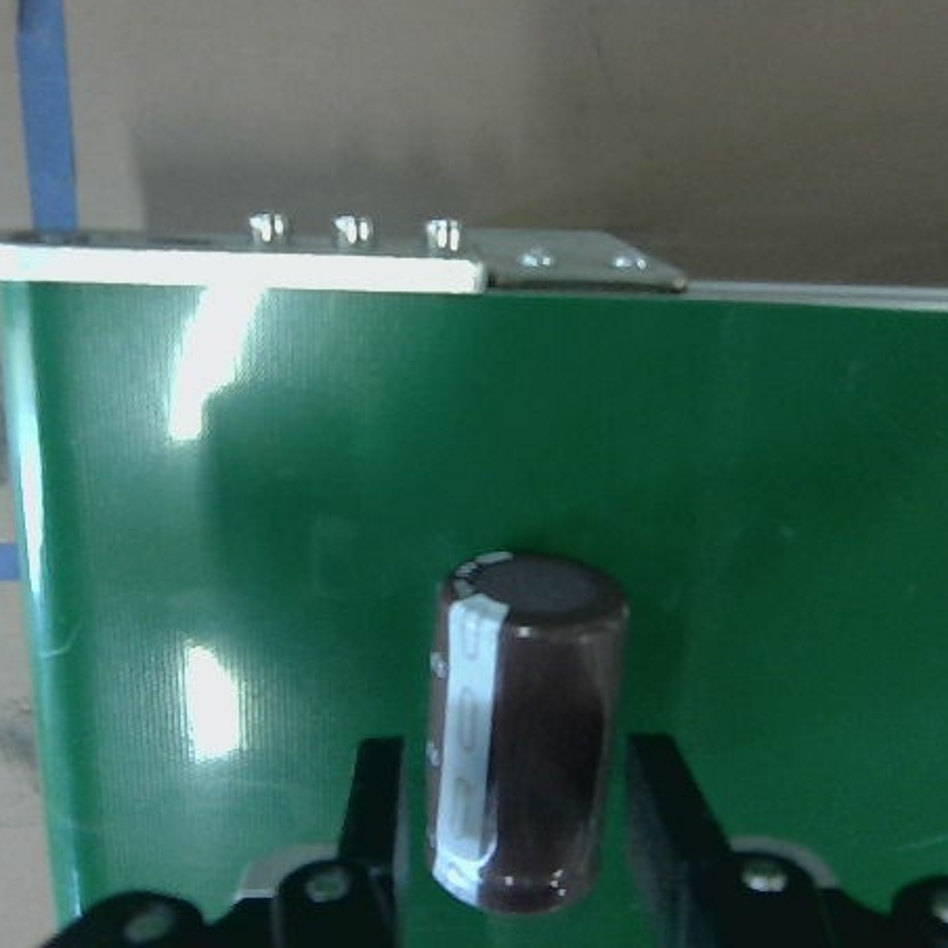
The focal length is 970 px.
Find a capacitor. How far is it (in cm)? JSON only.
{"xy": [531, 623], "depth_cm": 14.7}
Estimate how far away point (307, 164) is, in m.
0.21
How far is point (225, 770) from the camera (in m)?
0.18
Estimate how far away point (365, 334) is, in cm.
15.8
